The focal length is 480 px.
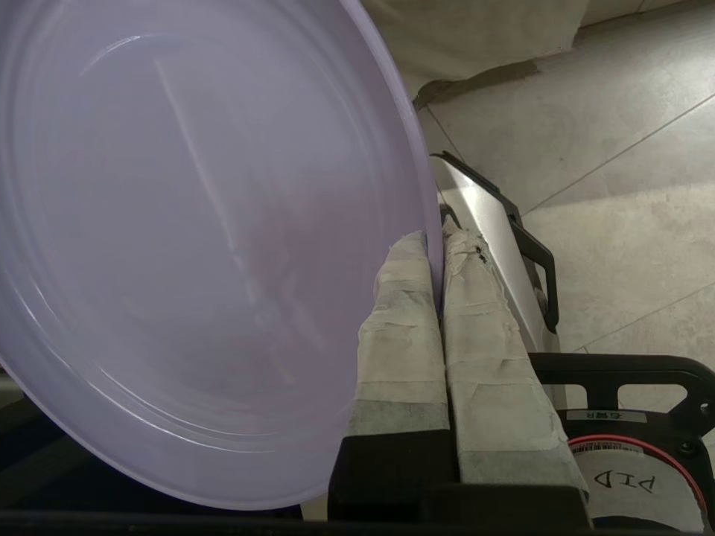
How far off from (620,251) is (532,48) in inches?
19.02

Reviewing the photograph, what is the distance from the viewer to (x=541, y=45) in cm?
75.5

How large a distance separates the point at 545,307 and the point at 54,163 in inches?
34.08

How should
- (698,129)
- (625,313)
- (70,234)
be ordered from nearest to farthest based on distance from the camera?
(70,234), (698,129), (625,313)

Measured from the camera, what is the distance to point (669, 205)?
92.7 cm

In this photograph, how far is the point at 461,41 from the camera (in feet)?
2.278

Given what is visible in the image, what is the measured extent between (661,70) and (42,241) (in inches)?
41.22

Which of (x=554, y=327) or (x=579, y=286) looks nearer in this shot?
(x=554, y=327)

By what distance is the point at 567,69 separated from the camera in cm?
93.9

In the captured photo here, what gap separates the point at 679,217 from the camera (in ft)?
3.031

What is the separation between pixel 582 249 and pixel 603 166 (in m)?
0.182

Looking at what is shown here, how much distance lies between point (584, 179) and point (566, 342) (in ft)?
1.234

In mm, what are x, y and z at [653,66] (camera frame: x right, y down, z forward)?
(571, -389, 878)

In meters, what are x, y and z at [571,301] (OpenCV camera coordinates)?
(0.487, 0.075, 1.054)

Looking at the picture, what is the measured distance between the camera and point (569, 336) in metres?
1.076

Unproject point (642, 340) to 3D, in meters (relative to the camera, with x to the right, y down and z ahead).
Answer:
(0.633, 0.162, 1.014)

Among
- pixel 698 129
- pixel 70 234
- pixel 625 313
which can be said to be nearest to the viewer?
pixel 70 234

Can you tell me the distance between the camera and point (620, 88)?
910 millimetres

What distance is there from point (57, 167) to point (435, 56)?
0.657m

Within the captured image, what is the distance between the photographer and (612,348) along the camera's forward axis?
104.1cm

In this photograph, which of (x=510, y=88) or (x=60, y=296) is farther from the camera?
(x=510, y=88)

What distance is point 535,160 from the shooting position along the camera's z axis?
100.7cm

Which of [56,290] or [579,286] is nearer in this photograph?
[56,290]
